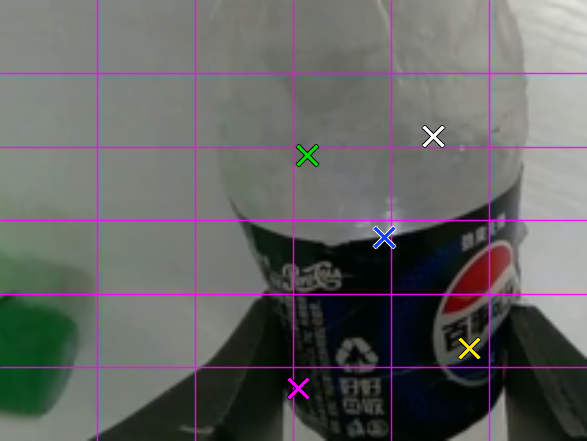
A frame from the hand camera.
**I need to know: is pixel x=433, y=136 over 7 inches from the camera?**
no

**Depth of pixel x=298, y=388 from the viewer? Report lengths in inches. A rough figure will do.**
5 inches

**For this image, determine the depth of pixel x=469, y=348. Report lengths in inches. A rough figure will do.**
5 inches

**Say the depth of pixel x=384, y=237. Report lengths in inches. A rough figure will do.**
5 inches

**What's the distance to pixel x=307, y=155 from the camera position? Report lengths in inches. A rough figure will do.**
5 inches

